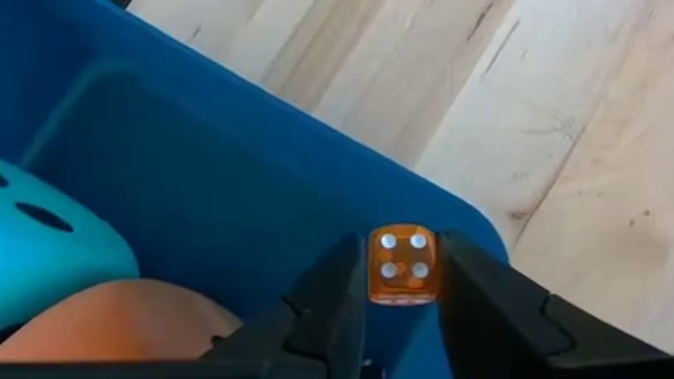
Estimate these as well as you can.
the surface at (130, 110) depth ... 8.1in
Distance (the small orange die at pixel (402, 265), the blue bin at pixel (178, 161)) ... 5.0in
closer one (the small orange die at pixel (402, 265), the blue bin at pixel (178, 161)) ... the small orange die
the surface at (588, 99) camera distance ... 7.0in
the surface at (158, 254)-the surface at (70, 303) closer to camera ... the surface at (70, 303)
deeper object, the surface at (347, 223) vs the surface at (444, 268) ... the surface at (347, 223)
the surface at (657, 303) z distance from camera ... 6.4in
